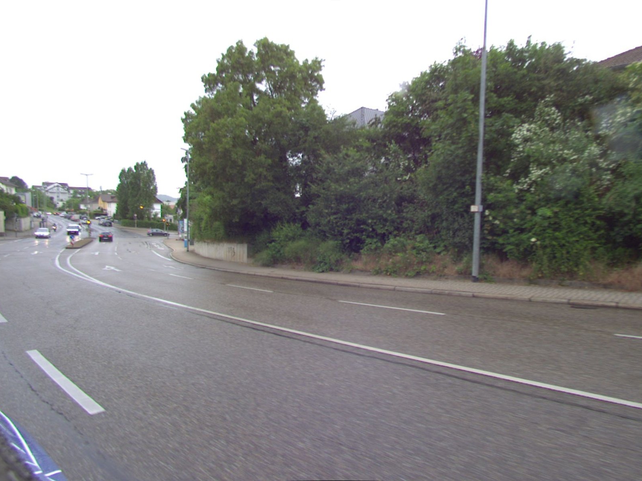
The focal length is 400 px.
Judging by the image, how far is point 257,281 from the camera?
17478 mm

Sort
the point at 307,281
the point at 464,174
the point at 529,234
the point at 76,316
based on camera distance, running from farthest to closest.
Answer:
the point at 307,281
the point at 464,174
the point at 529,234
the point at 76,316

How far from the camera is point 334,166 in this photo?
57.0 ft

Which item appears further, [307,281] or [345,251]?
[345,251]

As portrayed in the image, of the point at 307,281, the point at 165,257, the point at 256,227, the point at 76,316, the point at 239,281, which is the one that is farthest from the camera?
the point at 165,257

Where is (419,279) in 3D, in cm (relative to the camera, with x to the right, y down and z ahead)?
(355, 137, 1435)

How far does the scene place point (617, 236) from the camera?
10758 mm

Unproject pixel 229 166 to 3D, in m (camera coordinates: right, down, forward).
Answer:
(-4.72, -3.72, 20.92)

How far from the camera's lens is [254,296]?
12136 mm

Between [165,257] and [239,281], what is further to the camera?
[165,257]

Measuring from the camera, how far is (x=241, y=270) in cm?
2296

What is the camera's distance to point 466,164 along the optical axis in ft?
41.9

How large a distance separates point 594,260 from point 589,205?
4.91 ft

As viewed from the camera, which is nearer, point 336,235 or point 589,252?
point 589,252

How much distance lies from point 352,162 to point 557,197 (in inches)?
315

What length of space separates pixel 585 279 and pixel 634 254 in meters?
1.59

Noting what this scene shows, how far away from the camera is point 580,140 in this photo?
12050mm

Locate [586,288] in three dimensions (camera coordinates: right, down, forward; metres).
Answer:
(7.27, 1.28, 10.69)

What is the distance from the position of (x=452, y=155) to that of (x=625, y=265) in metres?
5.96

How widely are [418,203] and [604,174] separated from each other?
7234 millimetres

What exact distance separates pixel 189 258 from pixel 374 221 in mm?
23680

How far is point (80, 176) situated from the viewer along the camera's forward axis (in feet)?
217

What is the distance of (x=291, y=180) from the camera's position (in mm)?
22738
